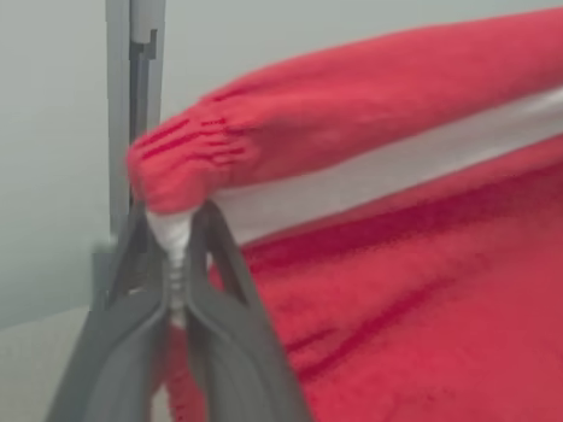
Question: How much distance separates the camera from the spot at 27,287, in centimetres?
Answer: 69.3

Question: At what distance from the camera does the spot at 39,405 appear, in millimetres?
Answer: 370

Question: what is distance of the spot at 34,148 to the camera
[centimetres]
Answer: 61.8

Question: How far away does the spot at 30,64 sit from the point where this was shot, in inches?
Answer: 22.6

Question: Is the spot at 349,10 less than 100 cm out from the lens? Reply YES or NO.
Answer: YES

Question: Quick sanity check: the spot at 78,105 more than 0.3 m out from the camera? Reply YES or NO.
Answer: YES

